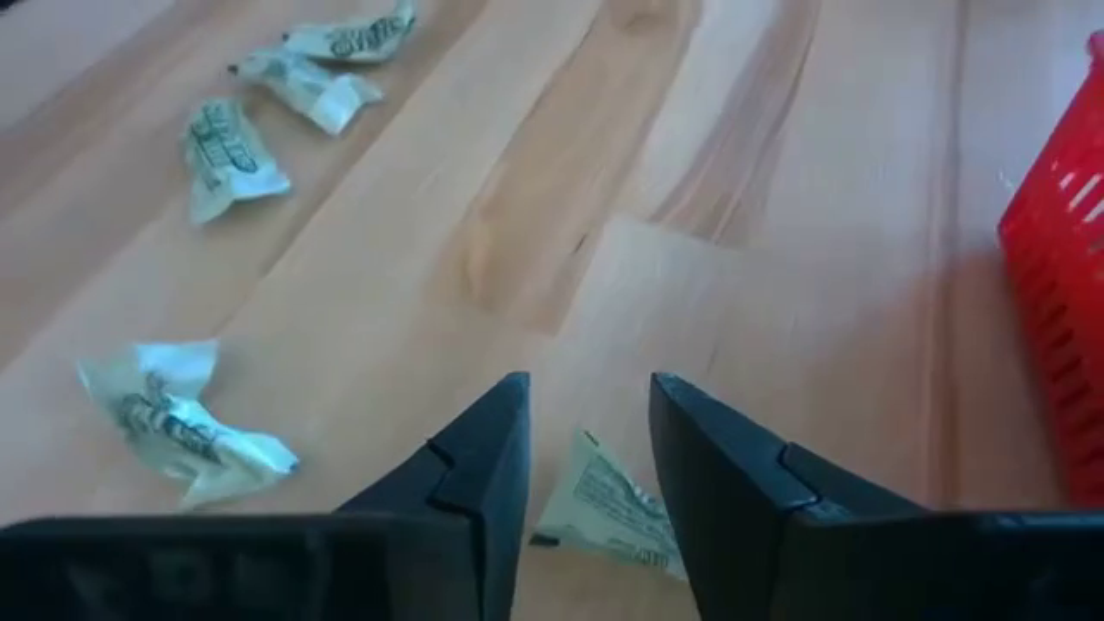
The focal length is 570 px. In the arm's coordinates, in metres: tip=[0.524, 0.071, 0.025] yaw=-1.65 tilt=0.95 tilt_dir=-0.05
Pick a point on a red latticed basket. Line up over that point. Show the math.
Red latticed basket: pixel (1053, 223)
Spot straight below the gripper: (599, 441)
Gap right in the image ≈ 0.117 m
Gap up in the image ≈ 0.050 m
Image right, in the arm's axes = (cos(yaw), sin(yaw)) = (cos(-1.65), sin(-1.65)) = (-0.079, -0.997)
Image up, in the arm's axes = (-sin(yaw), cos(yaw)) = (0.997, -0.079)
Move = gap right × image right + gap up × image up = 0.117 × (-0.079, -0.997) + 0.050 × (0.997, -0.079) = (0.041, -0.121) m
Target = tip + move = (0.524, 0.071) + (0.041, -0.121) = (0.565, -0.050) m
Distance to move = √(0.041² + (-0.121)²) = 0.128 m
Lined up already (within 0.02 m)? 0.128 ≥ 0.02, so no
